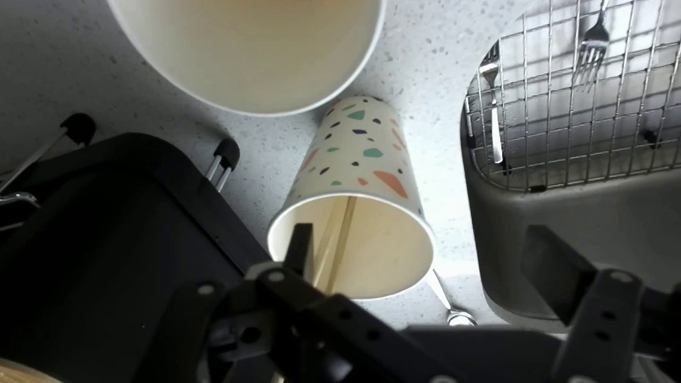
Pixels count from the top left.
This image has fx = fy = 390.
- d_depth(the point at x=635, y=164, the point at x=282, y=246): 13.3 inches
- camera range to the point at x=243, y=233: 10.5 inches
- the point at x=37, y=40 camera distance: 9.9 inches
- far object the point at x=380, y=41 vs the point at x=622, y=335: the point at x=380, y=41
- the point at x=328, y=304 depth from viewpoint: 3.7 inches
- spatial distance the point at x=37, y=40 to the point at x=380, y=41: 8.7 inches
